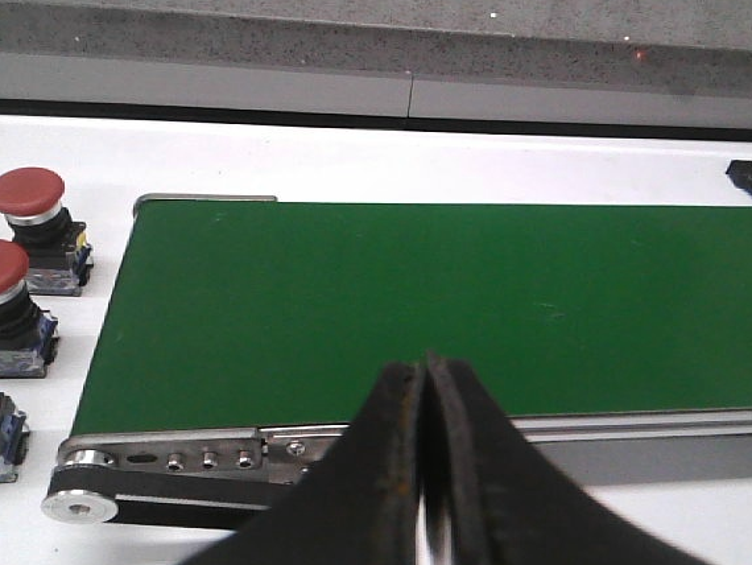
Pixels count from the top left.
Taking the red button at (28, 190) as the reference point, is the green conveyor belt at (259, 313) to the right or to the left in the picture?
right
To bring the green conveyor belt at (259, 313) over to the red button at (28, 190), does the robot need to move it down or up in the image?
up
